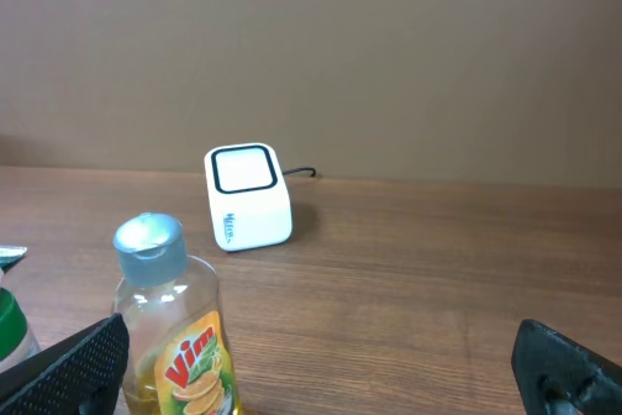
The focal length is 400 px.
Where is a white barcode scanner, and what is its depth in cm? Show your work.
Pixel: (246, 185)
Edges: (210, 201), (287, 190)
Size in pixels = sqrt((287 - 210)^2 + (201 - 190)^2) = 78 px
True size: about 8.7 cm
Depth = focal length * true size / size in pixels = 400 * 8.7 / 78 = 44.6 cm
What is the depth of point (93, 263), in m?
0.44
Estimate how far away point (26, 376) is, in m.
0.07
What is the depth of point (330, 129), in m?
0.61
